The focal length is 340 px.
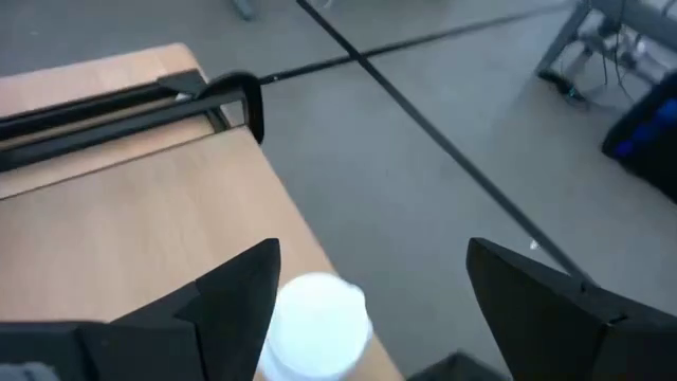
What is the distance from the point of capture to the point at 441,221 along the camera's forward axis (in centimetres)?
144.7

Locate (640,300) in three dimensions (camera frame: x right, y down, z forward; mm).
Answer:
(1163, 417, 1321)

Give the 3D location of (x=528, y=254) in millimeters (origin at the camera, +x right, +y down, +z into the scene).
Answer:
(765, 253, 1393)

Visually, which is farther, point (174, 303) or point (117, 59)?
point (117, 59)

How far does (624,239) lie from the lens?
1.484 metres

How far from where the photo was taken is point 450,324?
1197 millimetres

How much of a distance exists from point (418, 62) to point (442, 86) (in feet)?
0.781

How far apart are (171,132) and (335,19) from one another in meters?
2.131

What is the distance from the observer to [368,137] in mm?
1687

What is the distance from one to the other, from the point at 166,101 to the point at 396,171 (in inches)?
47.17

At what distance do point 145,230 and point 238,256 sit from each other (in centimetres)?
17.5

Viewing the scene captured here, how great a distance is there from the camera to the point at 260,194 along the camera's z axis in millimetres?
259

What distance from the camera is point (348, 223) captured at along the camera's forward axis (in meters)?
1.387

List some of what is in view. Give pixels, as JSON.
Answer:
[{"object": "white-capped bottle", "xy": [308, 324]}]

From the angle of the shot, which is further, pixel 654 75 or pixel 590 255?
pixel 654 75

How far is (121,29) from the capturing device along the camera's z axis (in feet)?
6.378

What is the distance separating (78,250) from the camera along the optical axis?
0.217m

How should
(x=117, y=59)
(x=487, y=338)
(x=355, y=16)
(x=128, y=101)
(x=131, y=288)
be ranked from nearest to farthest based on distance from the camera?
(x=131, y=288)
(x=128, y=101)
(x=117, y=59)
(x=487, y=338)
(x=355, y=16)
